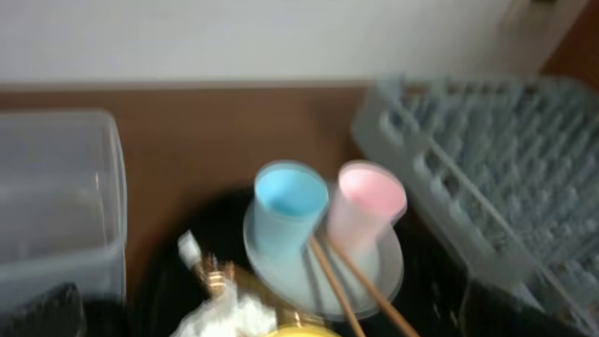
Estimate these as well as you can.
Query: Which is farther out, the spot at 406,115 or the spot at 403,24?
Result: The spot at 403,24
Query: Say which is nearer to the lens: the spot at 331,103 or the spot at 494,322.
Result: The spot at 494,322
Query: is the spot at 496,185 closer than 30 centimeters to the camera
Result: No
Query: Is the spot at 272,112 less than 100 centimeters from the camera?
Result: Yes
